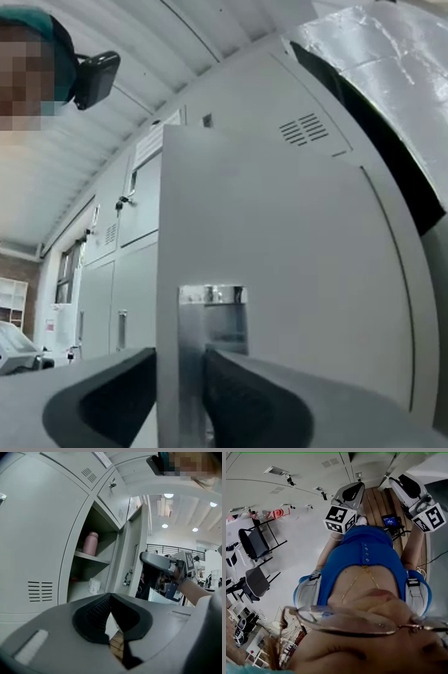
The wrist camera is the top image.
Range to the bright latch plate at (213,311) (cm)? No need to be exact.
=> 11 centimeters
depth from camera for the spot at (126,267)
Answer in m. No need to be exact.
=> 0.43 meters
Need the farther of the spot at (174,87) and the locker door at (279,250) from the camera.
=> the spot at (174,87)
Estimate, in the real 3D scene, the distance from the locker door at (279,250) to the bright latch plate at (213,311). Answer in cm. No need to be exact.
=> 6 centimeters
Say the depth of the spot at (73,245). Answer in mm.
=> 3040 millimeters
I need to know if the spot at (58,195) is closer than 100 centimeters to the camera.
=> no
